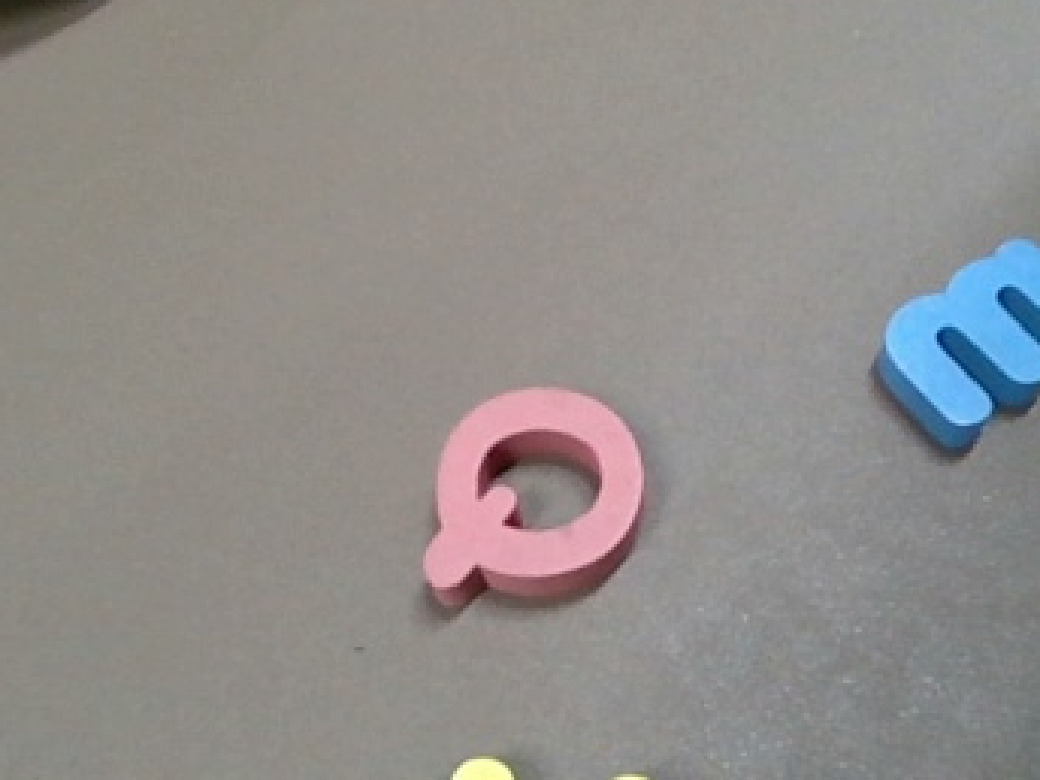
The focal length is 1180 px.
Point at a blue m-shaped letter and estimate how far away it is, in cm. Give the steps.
Pixel: (978, 349)
Opposite edges: (952, 283), (1032, 400)
Apparent span = √((1032 − 952)² + (400 − 283)²) = 142 px
True span ≈ 2.4 cm
Depth = focal length × true span ÷ apparent span = 1180 × 2.4 ÷ 142 = 19.9 cm
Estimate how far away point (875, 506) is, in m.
0.186
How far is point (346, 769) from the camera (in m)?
0.166
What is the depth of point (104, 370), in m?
0.198
